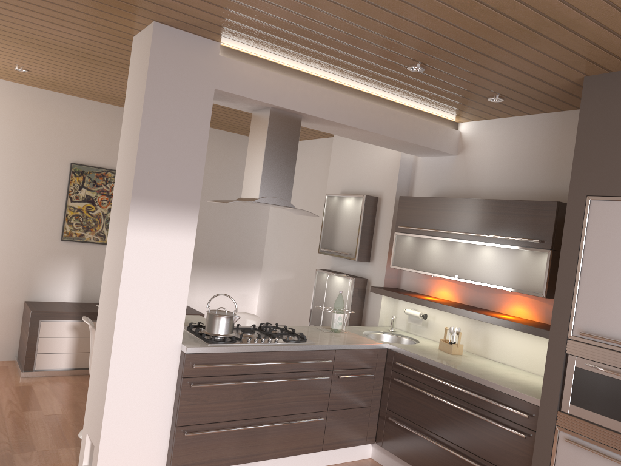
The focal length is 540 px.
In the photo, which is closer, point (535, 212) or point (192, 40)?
point (192, 40)

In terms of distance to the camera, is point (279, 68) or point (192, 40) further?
point (279, 68)

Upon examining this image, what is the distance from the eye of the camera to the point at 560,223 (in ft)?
10.9

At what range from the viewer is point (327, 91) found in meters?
3.63

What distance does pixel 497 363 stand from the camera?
3.82 metres

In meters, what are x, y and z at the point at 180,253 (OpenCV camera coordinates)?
(-0.76, 0.12, 3.14)

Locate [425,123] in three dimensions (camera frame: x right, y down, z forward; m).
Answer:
(0.89, -0.85, 4.16)

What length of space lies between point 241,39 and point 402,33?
95cm

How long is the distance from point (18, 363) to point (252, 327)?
270 cm

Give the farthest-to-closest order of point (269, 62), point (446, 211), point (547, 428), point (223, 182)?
point (223, 182) > point (446, 211) > point (269, 62) > point (547, 428)

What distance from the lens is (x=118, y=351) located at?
2.99 metres

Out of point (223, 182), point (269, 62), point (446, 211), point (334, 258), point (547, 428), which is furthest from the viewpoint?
point (223, 182)

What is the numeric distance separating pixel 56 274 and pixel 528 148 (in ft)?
15.0

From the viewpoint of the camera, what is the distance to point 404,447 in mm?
3786

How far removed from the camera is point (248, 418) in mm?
3403

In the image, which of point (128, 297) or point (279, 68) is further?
point (279, 68)

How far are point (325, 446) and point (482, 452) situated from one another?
1075 mm

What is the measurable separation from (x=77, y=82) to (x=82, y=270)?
195 cm

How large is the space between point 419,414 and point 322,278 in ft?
6.02

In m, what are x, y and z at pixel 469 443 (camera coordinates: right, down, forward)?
(0.99, 1.31, 3.35)

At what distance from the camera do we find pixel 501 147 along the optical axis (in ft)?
13.3

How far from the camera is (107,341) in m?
3.06

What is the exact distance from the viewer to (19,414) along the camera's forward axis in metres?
4.07
